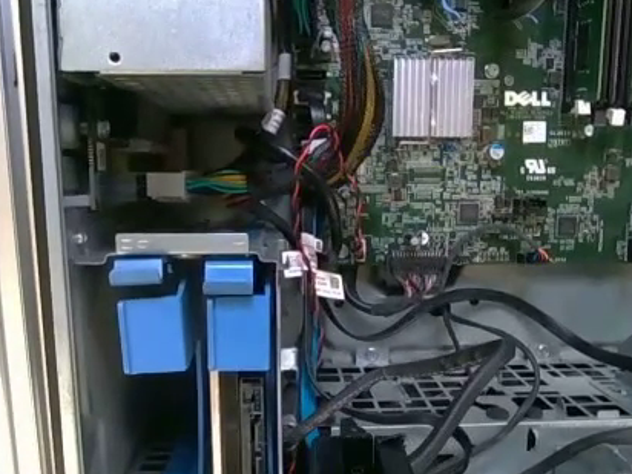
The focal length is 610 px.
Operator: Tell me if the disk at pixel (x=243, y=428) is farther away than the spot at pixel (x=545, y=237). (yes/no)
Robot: no
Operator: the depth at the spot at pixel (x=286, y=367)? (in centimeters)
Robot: 26.3 centimeters
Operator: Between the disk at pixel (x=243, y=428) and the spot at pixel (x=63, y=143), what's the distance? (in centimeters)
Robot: 11.5 centimeters
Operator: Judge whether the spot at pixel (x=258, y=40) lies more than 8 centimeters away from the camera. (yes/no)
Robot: yes
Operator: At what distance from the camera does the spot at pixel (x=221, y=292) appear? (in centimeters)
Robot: 20.1 centimeters
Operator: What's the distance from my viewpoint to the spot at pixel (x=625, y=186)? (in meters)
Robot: 0.357 meters
